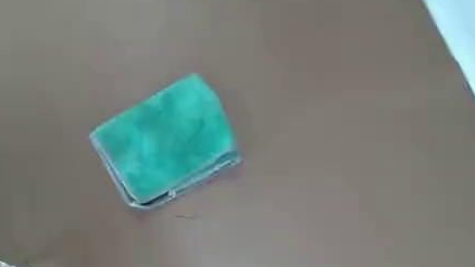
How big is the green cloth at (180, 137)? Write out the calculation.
Real span: about 14.8 cm
Endpoints: (112, 176), (223, 113)
Apparent span = sqrt((223 - 112)^2 + (176 - 113)^2) = 128 px
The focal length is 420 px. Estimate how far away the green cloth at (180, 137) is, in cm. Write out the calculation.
Distance = focal length * real span / apparent span = 420 * 14.8 / 128 = 48.6 cm
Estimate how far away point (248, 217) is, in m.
0.481
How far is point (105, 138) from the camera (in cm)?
48.8
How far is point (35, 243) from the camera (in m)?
0.477
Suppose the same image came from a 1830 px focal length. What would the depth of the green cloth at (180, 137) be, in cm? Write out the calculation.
Distance = focal length * real span / apparent span = 1830 * 14.8 / 128 = 211.6 cm
